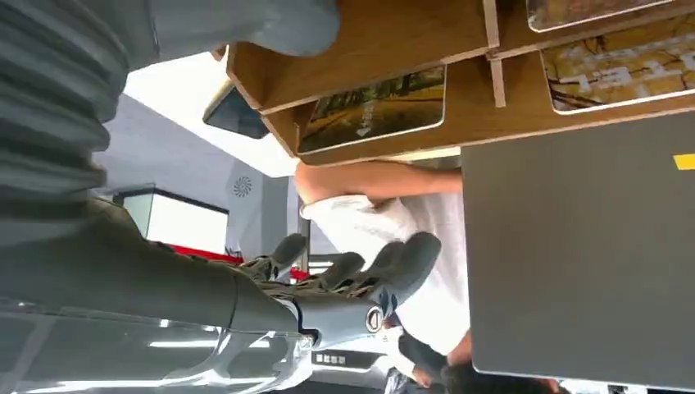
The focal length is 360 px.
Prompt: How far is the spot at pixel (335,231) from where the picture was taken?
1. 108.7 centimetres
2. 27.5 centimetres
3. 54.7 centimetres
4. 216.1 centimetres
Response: 3

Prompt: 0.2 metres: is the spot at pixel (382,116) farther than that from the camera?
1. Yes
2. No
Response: 2

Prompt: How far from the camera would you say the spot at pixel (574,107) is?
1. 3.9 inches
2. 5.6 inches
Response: 1

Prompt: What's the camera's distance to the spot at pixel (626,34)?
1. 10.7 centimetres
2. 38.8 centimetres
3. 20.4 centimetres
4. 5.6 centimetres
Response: 1

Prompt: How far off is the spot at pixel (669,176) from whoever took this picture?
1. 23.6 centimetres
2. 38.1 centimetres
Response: 1

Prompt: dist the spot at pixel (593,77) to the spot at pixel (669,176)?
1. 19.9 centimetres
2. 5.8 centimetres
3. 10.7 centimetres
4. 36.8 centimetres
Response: 1

